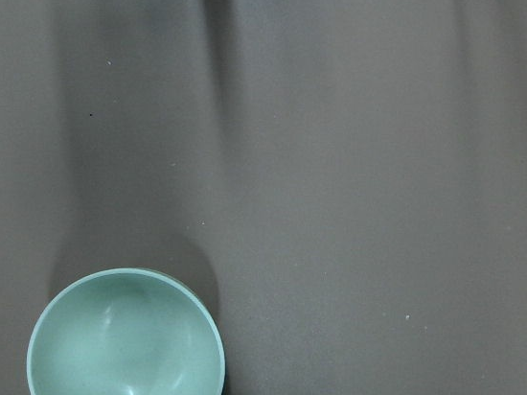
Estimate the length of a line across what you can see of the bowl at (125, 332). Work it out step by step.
Real size ≈ 12.5 cm
Edges: (33, 331), (217, 331)
Size in the image = 217 - 33 = 184 px
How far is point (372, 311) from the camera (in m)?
0.36
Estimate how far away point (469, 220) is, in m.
0.36
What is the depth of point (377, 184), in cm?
35.6
